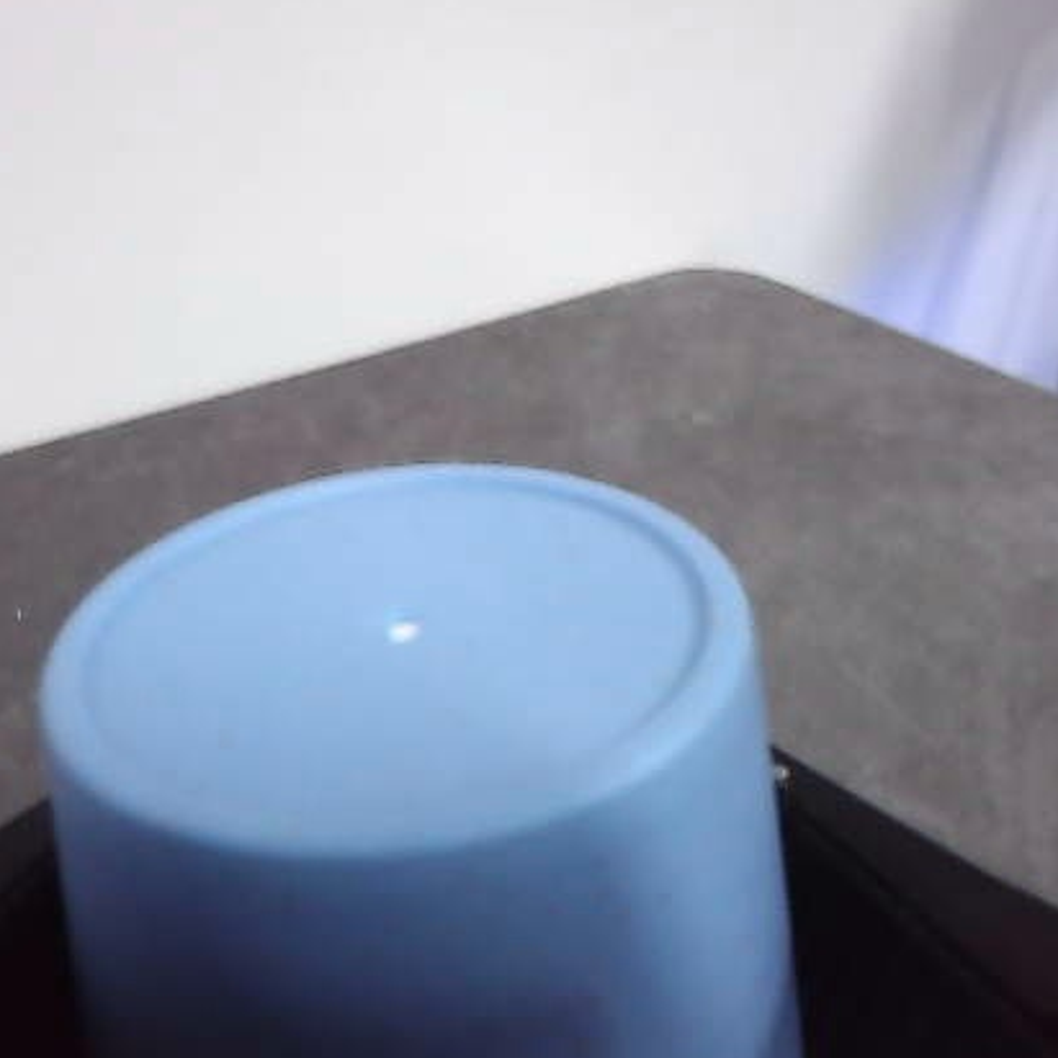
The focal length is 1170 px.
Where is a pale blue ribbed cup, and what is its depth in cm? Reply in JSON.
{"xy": [410, 734], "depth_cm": 8.3}
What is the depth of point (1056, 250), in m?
1.10
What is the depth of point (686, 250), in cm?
82.6
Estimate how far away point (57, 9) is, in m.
0.52
